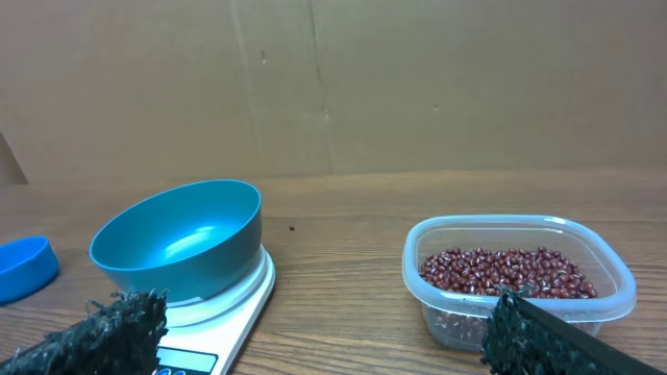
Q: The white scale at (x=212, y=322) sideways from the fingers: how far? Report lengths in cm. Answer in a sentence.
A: Taken left-right from the claw, the white scale at (x=212, y=322) is located 11.2 centimetres left.
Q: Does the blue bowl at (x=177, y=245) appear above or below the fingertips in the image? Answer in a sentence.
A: In the image, the blue bowl at (x=177, y=245) is above the fingertips.
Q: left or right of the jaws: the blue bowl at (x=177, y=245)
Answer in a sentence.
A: Compared with the jaws, the blue bowl at (x=177, y=245) is off to the left.
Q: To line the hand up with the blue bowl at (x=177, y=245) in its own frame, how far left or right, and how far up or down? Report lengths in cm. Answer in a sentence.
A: To line the gripper up with the blue bowl at (x=177, y=245) in its own frame, it should move 18.5 centimetres left and 16.1 centimetres down.
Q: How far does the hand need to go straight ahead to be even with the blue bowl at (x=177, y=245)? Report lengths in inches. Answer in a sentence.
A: Along the gripper's pointing direction, the blue bowl at (x=177, y=245) lies ahead of the fingertips by 10.4 inches.
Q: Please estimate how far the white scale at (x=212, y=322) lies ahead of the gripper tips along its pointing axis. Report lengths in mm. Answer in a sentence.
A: For the fingertips to be even with the white scale at (x=212, y=322), the arm must advance 160 millimetres.
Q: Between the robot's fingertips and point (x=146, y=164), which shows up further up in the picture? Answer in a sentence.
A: Point (x=146, y=164) is further up in the picture.
